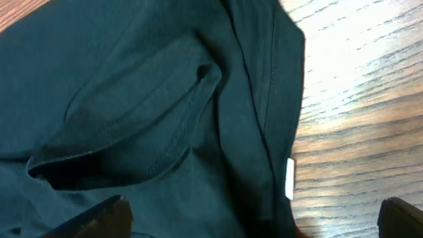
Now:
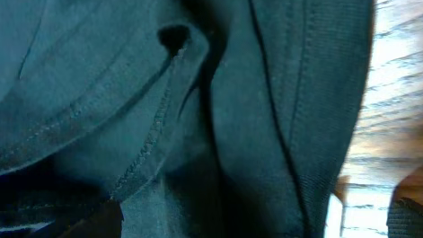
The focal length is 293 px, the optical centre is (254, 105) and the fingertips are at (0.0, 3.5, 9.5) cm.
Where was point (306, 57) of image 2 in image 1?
[272, 82]
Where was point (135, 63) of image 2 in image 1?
[172, 87]
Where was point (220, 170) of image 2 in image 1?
[222, 152]
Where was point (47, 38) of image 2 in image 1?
[104, 74]
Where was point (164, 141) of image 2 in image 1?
[187, 135]
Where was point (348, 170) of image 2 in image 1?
[296, 144]
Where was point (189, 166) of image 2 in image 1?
[203, 149]
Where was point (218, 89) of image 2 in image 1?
[223, 101]
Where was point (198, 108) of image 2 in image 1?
[211, 112]
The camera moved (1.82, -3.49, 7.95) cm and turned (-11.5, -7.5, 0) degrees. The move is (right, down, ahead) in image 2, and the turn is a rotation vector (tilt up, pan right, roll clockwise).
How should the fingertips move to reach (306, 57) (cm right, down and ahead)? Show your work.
Same point in image 1: (272, 82)
Lens distortion: small
With the camera's turn undone = (272, 82) rotated by (11.5, 7.5, 0) degrees = (313, 20)
Shift in y = 20 - 57 = -37 px
Pixels from centre = 20 - 105 = -85 px
Depth = (focal length * move down - pixels from centre * move ahead) / shift = (293 * (-3.49) - (-85) * 7.95) / (-37) = (-1022.57 - (-675.75)) / (-37) = -346.82 / (-37) = 9.4 cm
Right of the camera = (x - centre x) * depth / focal length = (306 - 254) * 9.4 / 293 = 1.7 cm
Down from the camera = (y - centre y) * depth / focal length = (57 - 105) * 9.4 / 293 = -1.5 cm
Offset = (right, down, depth) - fingertips = (1.7, -1.5, 9.4) - (0.0, 3.5, 9.5) = (1.7, -5.0, -0.1) cm
Is that point where the fingertips would close? no
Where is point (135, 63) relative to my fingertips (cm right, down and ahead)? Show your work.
Same point in image 1: (172, 87)
Lens distortion: small
With the camera's turn undone = (172, 87) rotated by (11.5, 7.5, 0) degrees = (210, 28)
Shift in x = 210 - 135 = 75 px
Pixels from centre = 210 - 254 = -44 px
Depth = (focal length * move right - pixels from centre * move ahead) / shift = (293 * 1.82 - (-44) * 7.95) / 75 = (533.26 - (-349.8)) / 75 = 883.06 / 75 = 11.8 cm
Right of the camera = (x - centre x) * depth / focal length = (135 - 254) * 11.8 / 293 = -4.8 cm
Down from the camera = (y - centre y) * depth / focal length = (63 - 105) * 11.8 / 293 = -1.7 cm
Offset = (right, down, depth) - fingertips = (-4.8, -1.7, 11.8) - (0.0, 3.5, 9.5) = (-4.8, -5.2, 2.3) cm
Is that point where the fingertips would close? no
